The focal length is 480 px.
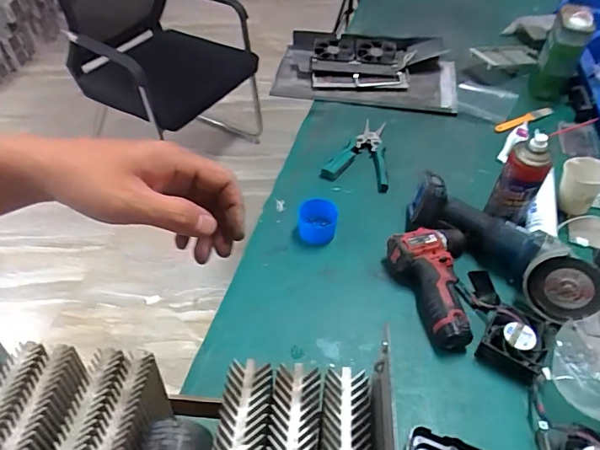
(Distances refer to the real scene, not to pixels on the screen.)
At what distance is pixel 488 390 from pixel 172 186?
52.8 cm

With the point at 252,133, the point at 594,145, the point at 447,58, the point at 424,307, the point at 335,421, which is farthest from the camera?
the point at 252,133

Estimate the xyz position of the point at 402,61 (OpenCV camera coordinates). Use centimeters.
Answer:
(25.0, -40.1, 117.4)

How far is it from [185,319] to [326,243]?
94.9 cm

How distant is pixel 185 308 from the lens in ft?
5.449

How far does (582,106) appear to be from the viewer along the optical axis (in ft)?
3.517

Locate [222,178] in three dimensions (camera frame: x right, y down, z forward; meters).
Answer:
(-0.053, -0.032, 0.332)

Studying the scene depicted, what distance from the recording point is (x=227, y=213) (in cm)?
33.9

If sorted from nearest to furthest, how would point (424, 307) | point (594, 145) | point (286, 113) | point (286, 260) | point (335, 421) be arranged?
point (335, 421)
point (424, 307)
point (286, 260)
point (594, 145)
point (286, 113)

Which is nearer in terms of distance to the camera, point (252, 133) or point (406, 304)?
point (406, 304)

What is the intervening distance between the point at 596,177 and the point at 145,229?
1.476 meters

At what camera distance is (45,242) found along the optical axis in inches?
73.16

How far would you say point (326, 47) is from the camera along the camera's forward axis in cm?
118.8

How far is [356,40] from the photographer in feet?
3.940

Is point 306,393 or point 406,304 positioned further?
point 406,304

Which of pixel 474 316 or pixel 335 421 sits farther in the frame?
pixel 474 316

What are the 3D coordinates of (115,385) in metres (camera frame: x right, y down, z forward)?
(-0.099, 0.086, 0.258)

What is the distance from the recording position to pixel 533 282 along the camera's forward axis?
0.724 metres

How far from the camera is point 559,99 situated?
1163 millimetres

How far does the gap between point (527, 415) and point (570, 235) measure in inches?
14.71

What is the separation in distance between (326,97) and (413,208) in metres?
0.440

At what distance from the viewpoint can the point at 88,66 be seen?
1827 millimetres

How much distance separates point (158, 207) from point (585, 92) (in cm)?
111.8
